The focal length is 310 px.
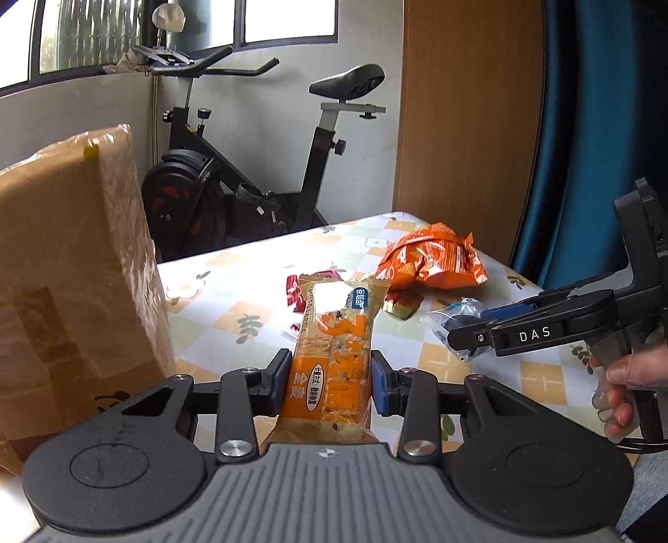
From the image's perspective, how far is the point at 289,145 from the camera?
1.258 m

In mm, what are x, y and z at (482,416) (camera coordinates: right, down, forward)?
(40, 34, 70)

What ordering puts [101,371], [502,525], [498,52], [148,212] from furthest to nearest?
[148,212] → [498,52] → [101,371] → [502,525]

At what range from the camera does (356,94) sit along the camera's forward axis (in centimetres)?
85.1

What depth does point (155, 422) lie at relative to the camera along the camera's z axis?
64mm

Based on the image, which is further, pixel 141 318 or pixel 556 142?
pixel 556 142

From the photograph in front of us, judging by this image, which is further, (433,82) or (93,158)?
(433,82)

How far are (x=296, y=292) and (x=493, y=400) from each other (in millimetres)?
309

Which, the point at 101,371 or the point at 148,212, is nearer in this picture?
the point at 101,371

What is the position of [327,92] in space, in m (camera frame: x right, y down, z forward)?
(-0.007, -0.599, 0.848)

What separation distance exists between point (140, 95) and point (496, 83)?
4.927 ft

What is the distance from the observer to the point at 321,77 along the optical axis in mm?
1069

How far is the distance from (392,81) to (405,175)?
681 millimetres

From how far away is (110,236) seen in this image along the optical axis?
0.132 metres

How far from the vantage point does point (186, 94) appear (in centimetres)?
93.5

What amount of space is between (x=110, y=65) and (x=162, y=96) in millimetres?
349

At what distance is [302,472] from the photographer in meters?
0.054

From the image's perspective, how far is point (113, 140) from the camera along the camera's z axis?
13.7 centimetres

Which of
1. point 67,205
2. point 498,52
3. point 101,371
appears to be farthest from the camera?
point 498,52

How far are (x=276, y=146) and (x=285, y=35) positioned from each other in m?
0.586

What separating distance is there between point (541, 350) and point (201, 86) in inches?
61.90

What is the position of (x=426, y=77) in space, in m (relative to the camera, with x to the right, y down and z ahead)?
(0.199, -0.426, 0.520)

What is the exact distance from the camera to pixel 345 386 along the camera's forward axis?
0.414 feet
